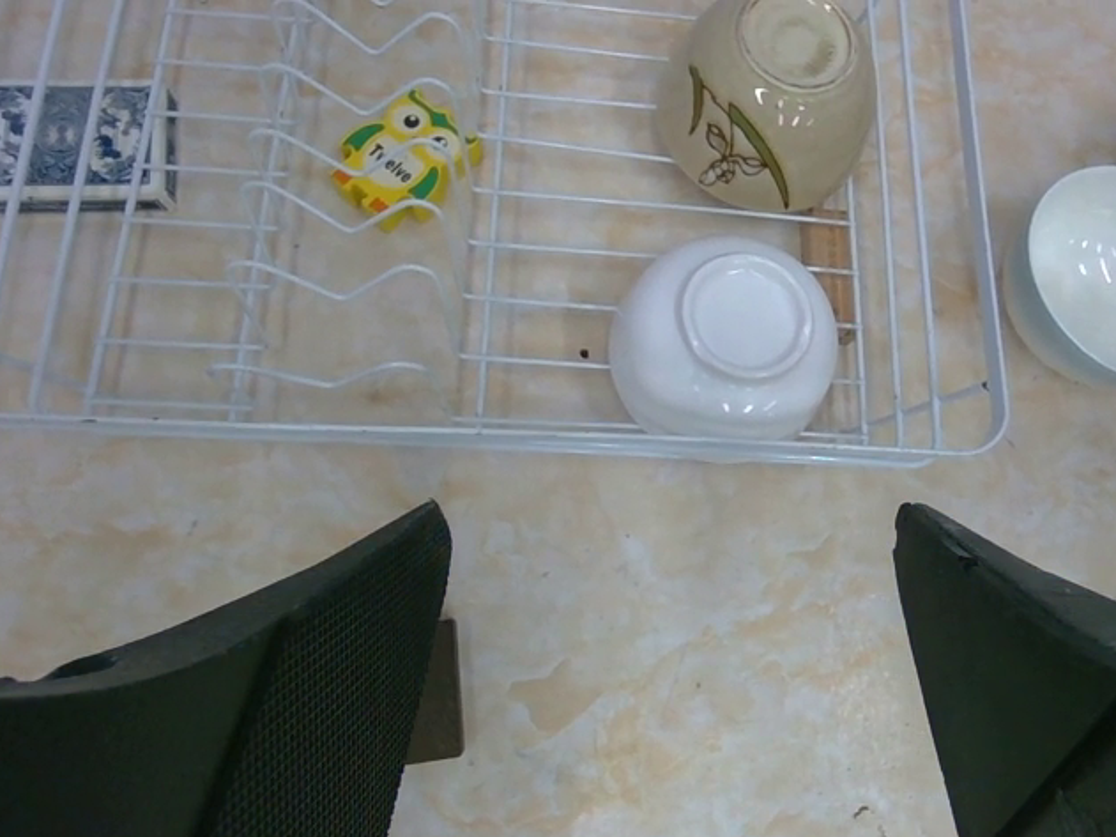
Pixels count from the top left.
> If the card deck seen at (66, 144) were shoved straight away from the owl tile seen at (405, 156), which way would it slide in the camera's view, right or left?
(a) right
(b) left
b
> After turning the image 90 degrees counterclockwise, is the owl tile seen at (405, 156) above or below the card deck seen at (66, 144)?
(a) below
(b) above
b
